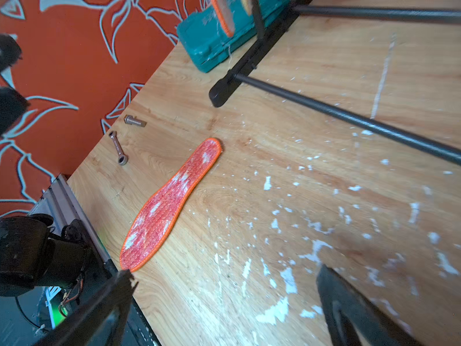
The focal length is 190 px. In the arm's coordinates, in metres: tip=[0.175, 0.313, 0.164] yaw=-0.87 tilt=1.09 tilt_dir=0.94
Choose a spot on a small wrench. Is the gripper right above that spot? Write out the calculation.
Small wrench: pixel (122, 157)
Where the gripper would land: (280, 293)
Offset right in the picture: about -0.315 m
Offset up in the picture: about 0.245 m
Picture right, in the arm's axes = (cos(yaw), sin(yaw)) = (cos(-0.87), sin(-0.87)) = (0.645, -0.764)
Picture up, in the arm's axes = (-sin(yaw), cos(yaw)) = (0.764, 0.645)
Move = offset right * picture right + offset up * picture up = -0.315 * (0.645, -0.764) + 0.245 * (0.764, 0.645) = (-0.016, 0.399) m
New position = tip + move = (0.175, 0.313) + (-0.016, 0.399) = (0.159, 0.712) m
Distance to move = sqrt((-0.016)^2 + 0.399^2) = 0.399 m
Lined up (within 0.02 m)? 0.399 >= 0.02, so no
